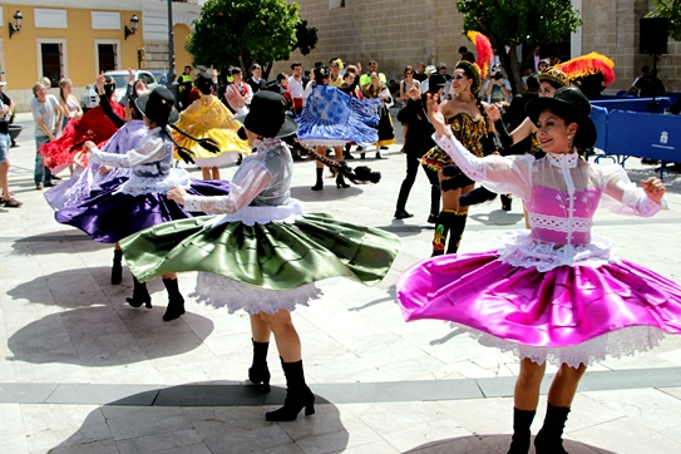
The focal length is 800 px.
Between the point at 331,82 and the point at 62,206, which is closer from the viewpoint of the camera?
the point at 62,206

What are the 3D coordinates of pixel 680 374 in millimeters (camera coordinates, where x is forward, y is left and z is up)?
(5004, -2128, -922)

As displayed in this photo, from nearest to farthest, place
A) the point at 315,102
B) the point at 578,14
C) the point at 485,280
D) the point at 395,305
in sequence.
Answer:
the point at 485,280 → the point at 395,305 → the point at 315,102 → the point at 578,14

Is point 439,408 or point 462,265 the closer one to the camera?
point 462,265

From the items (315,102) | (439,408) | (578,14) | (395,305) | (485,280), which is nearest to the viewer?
(485,280)

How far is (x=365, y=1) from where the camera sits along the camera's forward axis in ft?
104

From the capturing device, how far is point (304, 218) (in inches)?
182

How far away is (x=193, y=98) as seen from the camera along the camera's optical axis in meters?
11.4

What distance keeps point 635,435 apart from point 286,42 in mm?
27091

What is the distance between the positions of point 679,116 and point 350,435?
32.6ft

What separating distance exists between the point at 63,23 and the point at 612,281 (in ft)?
104

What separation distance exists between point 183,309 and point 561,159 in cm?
358

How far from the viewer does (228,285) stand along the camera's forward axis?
4.35 metres

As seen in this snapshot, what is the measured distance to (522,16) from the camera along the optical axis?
19172 millimetres

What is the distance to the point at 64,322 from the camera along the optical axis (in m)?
6.37

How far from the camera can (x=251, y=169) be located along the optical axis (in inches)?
175

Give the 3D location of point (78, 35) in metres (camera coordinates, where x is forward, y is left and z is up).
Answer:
(32.26, 10.45, 7.64)

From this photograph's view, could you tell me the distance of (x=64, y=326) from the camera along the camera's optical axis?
20.6ft

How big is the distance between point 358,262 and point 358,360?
4.16 feet

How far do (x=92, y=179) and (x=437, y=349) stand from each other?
361 cm

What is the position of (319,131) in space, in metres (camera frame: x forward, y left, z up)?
(12.00, 0.32, 1.43)

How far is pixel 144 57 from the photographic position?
34.1m

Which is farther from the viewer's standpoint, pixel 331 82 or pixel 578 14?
pixel 578 14
